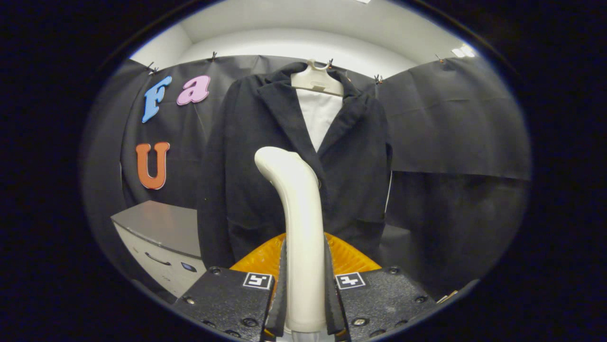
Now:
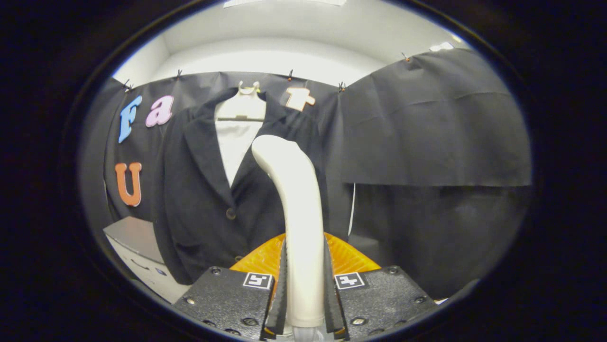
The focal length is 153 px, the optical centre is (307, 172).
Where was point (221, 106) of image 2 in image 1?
[295, 77]
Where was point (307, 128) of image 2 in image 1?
[377, 110]
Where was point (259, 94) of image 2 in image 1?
[328, 72]
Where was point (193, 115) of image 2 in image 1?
[268, 79]
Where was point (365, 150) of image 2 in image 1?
[406, 140]
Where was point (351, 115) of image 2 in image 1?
[390, 106]
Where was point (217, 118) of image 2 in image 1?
[294, 87]
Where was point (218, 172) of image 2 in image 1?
[303, 137]
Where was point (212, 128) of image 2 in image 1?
[293, 92]
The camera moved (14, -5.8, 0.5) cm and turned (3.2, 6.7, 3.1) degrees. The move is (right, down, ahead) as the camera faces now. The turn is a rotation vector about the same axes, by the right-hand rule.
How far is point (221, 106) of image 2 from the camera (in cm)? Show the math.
In image 1: (295, 77)
Lens distortion: too large to triangulate
Estimated depth: about 31.1 cm
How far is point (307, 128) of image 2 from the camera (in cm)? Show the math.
In image 1: (377, 110)
Lens distortion: too large to triangulate
Estimated depth: about 37.9 cm
